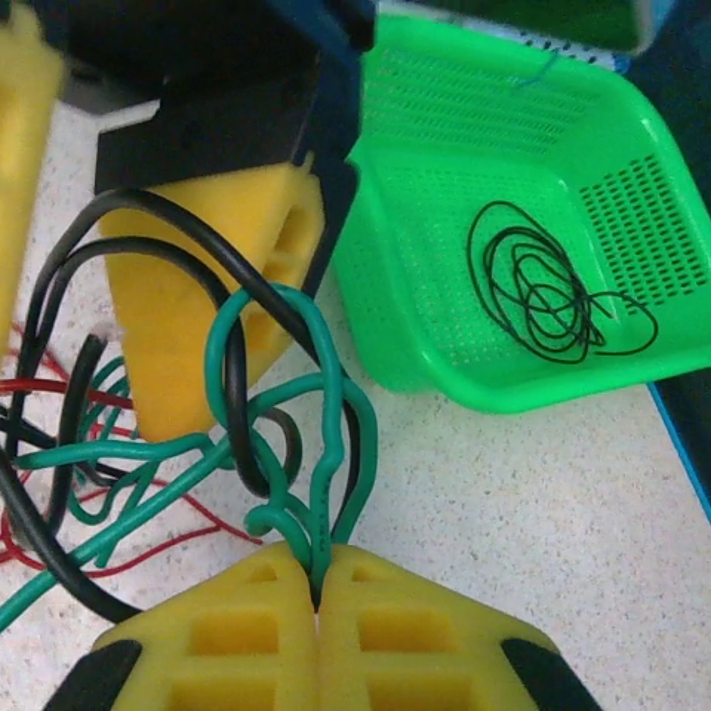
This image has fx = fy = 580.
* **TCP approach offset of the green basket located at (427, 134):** 44 centimetres
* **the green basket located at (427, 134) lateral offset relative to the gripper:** 9 centimetres right
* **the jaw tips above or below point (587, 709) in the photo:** above
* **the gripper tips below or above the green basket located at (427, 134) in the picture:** below
